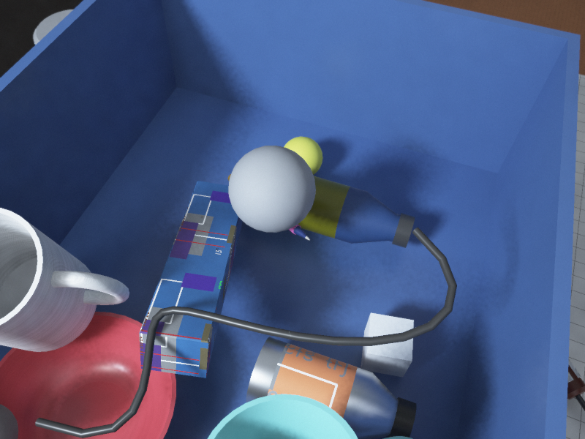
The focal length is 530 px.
(1) When you look at this picture and think about how far things are from the camera, which would you say is nearer, the ball at pixel x=272, y=189 or the mug at pixel x=46, y=298?
Solution: the mug
(2) What depth does the camera see the cube at pixel x=390, y=353 at in cm? No need to be exact.
Solution: 41 cm
(3) How far off is the bottle at pixel x=332, y=389 from whoever took this picture in cm? No need to be exact.
Solution: 37 cm
(4) how far away is the mug at pixel x=46, y=298 from the cube at pixel x=390, y=353
Give it in cm. No need to be exact.
Solution: 25 cm
(5) Work out which of the spot at x=499, y=254 and the spot at x=295, y=181 is closer to the camera.
Solution: the spot at x=295, y=181
(6) How far back from the lens is the spot at x=453, y=1 in cm? No need to be exact.
Solution: 214 cm
(7) I wonder if the spot at x=506, y=15 is further away from the camera than the spot at x=157, y=214.
Solution: yes
(8) From the camera, how far is the spot at x=409, y=81 in cm? No need to be exact.
Solution: 52 cm
